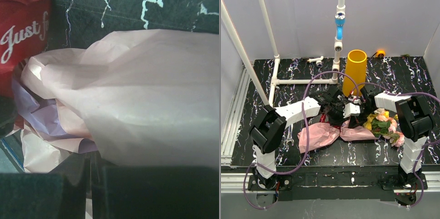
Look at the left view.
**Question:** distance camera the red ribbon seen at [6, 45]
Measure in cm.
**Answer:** 10 cm

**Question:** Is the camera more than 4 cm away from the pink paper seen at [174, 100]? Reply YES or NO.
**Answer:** YES

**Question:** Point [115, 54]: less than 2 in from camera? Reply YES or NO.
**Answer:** NO

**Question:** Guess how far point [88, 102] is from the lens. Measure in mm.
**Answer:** 72 mm

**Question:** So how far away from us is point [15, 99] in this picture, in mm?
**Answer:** 120 mm

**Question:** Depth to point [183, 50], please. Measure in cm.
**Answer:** 7 cm

